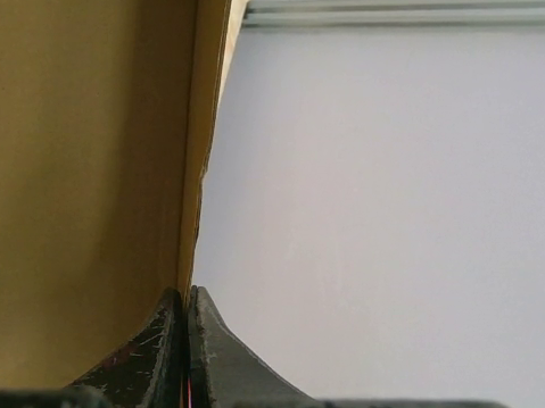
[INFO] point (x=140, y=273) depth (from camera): 16.5 cm
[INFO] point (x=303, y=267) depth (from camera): 57.6 cm
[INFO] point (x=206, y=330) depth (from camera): 10.3 cm
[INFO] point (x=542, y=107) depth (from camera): 59.8 cm
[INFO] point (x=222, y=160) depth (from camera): 64.6 cm
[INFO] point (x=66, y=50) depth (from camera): 16.0 cm
